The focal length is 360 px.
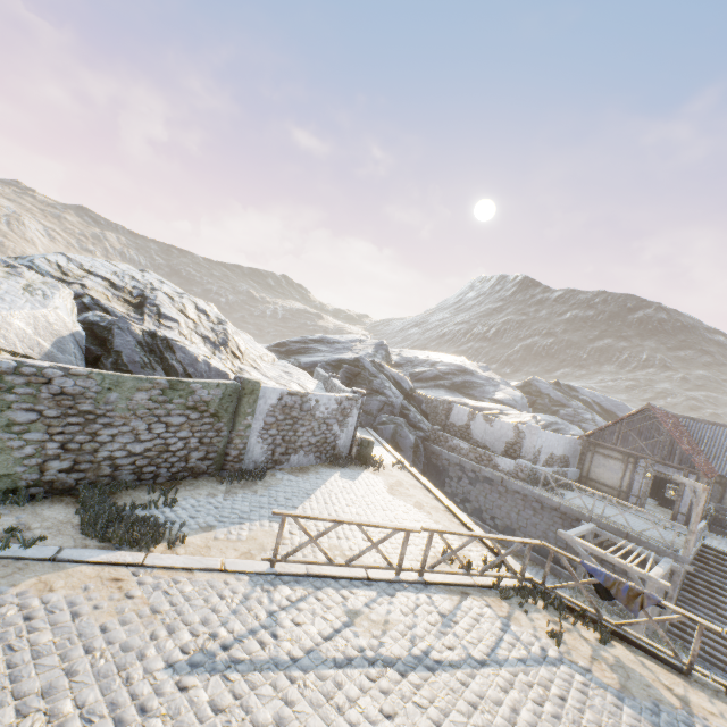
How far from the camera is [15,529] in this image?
653cm

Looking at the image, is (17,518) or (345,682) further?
(17,518)

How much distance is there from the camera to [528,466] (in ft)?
66.1

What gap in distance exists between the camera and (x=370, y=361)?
27844 mm

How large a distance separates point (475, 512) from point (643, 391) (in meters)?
79.3

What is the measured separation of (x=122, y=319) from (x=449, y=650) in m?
13.0

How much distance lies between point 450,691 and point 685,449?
20.5 meters

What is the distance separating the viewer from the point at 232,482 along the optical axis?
447 inches

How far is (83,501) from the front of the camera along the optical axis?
27.3ft

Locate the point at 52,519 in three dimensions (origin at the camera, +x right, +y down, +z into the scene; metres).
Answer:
(-6.44, 3.24, 7.53)

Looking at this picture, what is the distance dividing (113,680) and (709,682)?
36.2 ft

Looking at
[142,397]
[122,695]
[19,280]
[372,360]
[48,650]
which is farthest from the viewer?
[372,360]

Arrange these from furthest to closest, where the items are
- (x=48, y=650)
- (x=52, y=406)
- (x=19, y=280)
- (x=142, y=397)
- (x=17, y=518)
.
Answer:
(x=19, y=280) → (x=142, y=397) → (x=52, y=406) → (x=17, y=518) → (x=48, y=650)

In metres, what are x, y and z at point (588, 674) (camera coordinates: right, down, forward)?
(4.27, 5.88, 6.88)

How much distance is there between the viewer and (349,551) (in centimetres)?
905

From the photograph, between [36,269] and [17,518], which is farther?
[36,269]

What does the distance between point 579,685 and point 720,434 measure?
25468mm

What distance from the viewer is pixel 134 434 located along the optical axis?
31.0 ft

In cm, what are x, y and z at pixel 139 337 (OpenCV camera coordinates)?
(-755, -86, 1223)

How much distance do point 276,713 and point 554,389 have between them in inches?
1742

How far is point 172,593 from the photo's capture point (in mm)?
6359

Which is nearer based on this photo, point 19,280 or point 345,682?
point 345,682

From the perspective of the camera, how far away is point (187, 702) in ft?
15.3
